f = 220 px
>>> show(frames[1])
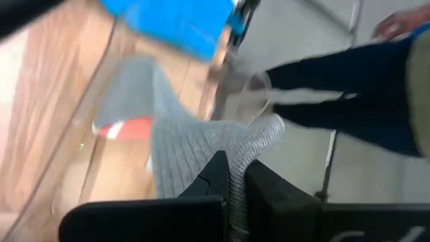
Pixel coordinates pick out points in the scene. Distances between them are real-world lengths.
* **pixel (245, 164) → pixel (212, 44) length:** 28.0 cm
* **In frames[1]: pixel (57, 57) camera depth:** 24.5 cm
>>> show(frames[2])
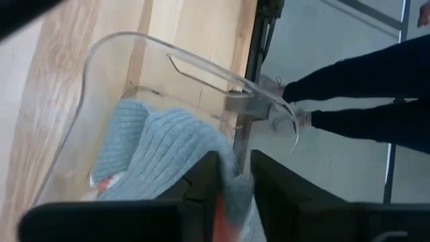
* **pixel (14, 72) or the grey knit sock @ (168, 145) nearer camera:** The grey knit sock @ (168, 145)
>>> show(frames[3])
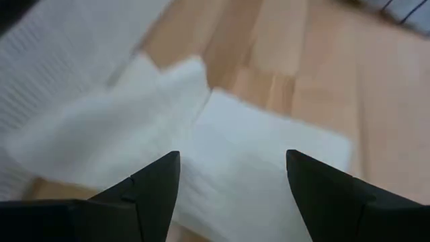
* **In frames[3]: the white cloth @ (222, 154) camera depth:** 13.7 cm
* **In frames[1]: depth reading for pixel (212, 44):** 33.1 cm
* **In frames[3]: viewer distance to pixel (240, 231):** 11.3 cm
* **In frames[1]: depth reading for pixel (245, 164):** 8.7 cm
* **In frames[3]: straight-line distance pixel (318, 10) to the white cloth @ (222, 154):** 18.4 cm
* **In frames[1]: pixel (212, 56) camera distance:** 33.3 cm
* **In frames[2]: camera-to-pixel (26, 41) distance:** 22.1 cm
